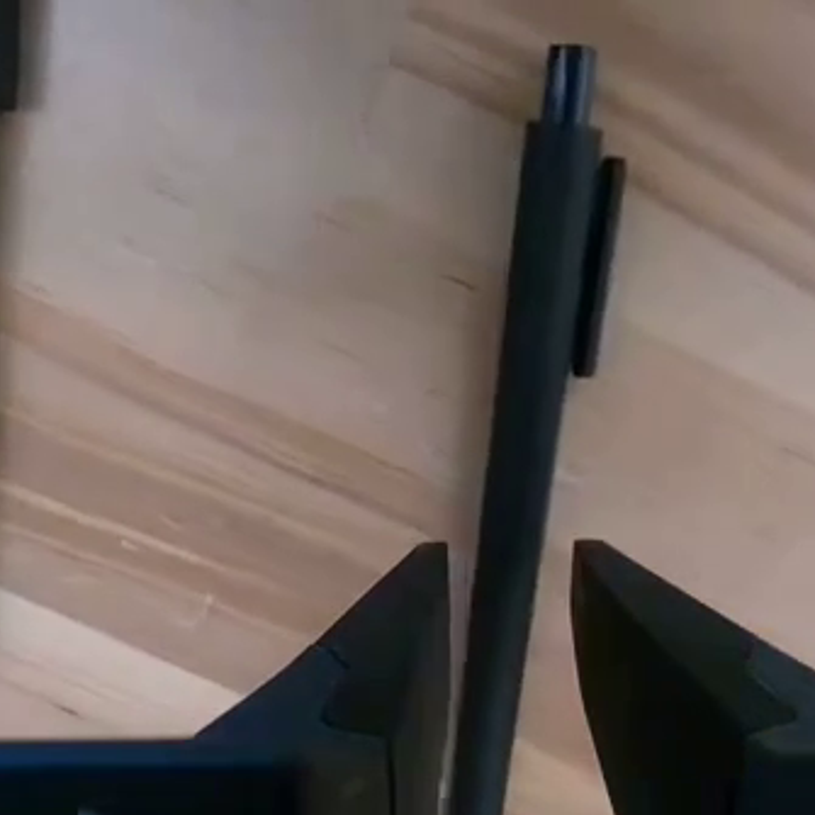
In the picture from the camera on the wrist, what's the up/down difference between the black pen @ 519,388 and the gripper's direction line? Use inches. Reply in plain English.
That's 0.9in up, gripper frame.
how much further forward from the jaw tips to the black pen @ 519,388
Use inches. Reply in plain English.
Estimated 0.4in.
